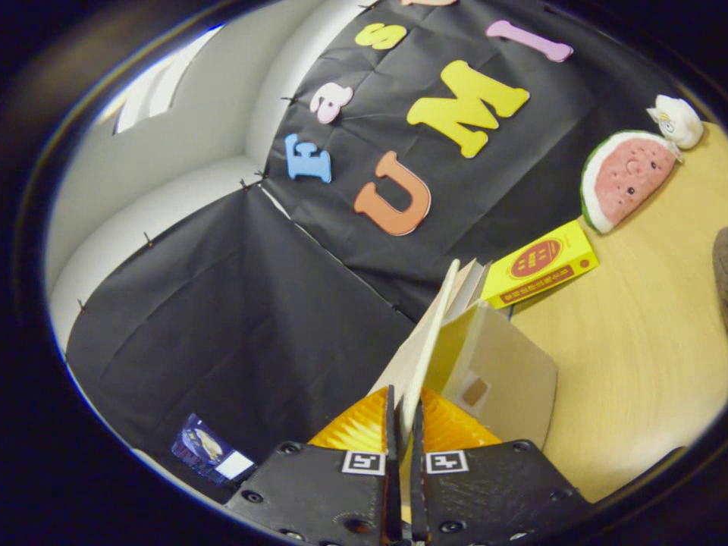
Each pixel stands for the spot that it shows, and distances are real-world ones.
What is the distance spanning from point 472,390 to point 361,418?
0.362 ft

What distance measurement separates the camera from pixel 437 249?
919mm

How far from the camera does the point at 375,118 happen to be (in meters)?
0.779

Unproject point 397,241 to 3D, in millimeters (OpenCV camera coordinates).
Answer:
(140, -153, 1020)

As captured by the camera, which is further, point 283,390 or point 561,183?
point 283,390

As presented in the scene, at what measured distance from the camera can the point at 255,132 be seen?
1.365 m

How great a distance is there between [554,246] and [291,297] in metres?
1.052

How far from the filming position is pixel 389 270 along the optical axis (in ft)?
3.592

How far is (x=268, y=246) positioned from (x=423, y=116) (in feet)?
3.268

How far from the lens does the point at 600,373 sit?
149mm

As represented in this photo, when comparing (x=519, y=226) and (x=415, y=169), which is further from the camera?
(x=415, y=169)

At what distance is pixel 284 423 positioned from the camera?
835mm

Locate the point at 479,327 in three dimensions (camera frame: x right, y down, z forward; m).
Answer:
(0.109, 0.060, 0.210)

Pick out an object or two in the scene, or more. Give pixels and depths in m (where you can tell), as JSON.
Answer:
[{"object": "flat yellow carton", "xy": [541, 266], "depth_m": 0.384}, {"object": "storage box", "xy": [501, 378], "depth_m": 0.177}, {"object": "counter", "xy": [639, 340]}, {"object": "small blue packet", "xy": [209, 451]}, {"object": "watermelon plush", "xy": [624, 178]}, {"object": "small white plush", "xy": [677, 119]}]

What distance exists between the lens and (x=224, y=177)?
1563 mm

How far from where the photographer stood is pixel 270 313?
3.478 feet

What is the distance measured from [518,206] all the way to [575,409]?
2.327ft

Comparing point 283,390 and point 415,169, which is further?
point 283,390
